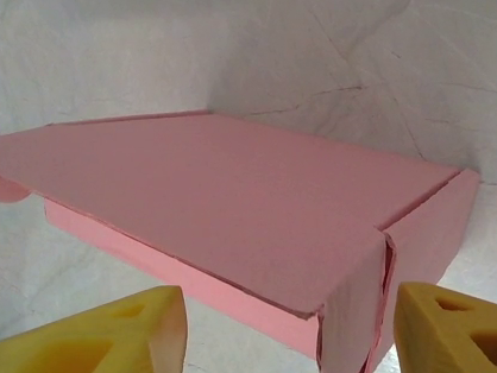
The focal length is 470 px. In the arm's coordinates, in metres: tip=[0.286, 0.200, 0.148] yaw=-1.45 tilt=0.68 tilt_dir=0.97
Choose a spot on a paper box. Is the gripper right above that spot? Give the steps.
Paper box: pixel (295, 233)
Where the gripper would land: (288, 310)
Error right in the image: about -0.011 m
Error up in the image: about 0.010 m
Image right, in the arm's axes = (cos(yaw), sin(yaw)) = (cos(-1.45), sin(-1.45)) = (0.121, -0.993)
Image up, in the arm's axes = (-sin(yaw), cos(yaw)) = (0.993, 0.121)
Move = error right * image right + error up * image up = -0.011 * (0.121, -0.993) + 0.010 * (0.993, 0.121) = (0.009, 0.012) m
Target = tip + move = (0.286, 0.200) + (0.009, 0.012) = (0.295, 0.212) m
Length of the move = sqrt(0.009^2 + 0.012^2) = 0.015 m
Lined up (within 0.02 m)? 0.015 < 0.02, so yes
